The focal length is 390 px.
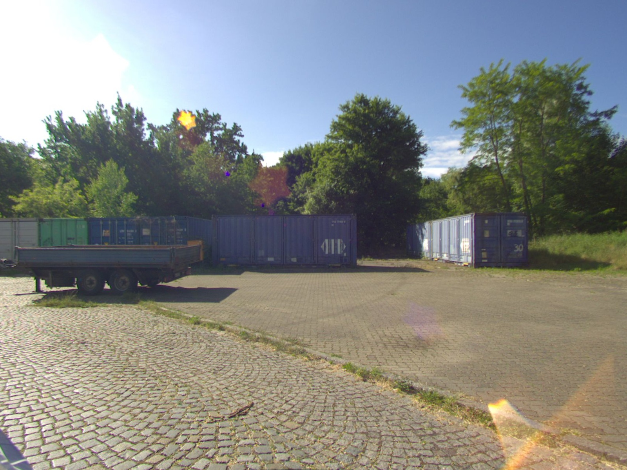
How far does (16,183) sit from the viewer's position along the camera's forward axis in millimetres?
38653

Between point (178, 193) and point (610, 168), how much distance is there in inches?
1488

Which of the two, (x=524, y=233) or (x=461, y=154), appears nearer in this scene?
(x=524, y=233)

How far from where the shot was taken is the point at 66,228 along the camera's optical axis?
60.8ft

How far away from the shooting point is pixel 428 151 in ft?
122

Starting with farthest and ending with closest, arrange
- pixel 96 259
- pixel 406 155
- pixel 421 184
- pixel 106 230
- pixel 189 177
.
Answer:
pixel 189 177
pixel 406 155
pixel 421 184
pixel 106 230
pixel 96 259

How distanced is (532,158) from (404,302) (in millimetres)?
32319

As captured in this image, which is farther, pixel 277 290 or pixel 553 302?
pixel 277 290

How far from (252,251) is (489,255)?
444 inches

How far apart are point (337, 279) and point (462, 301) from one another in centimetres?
600

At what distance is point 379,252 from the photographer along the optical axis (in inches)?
1369

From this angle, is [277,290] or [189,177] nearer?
[277,290]

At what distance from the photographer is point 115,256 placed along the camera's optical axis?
35.8 ft

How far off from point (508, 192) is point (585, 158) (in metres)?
5.74

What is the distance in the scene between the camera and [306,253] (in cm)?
1909

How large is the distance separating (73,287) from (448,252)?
1860cm

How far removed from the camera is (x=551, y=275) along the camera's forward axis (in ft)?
49.7

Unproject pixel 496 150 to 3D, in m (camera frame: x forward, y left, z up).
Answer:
(33.45, -15.27, 6.88)

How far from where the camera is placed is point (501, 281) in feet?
45.4

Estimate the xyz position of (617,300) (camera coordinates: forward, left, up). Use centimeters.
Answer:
(944, -707, -148)

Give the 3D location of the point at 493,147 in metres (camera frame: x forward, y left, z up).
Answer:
(33.81, -15.19, 7.25)

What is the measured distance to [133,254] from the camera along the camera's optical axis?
1089 cm

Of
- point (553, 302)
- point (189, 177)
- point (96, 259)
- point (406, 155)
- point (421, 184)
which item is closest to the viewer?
point (553, 302)
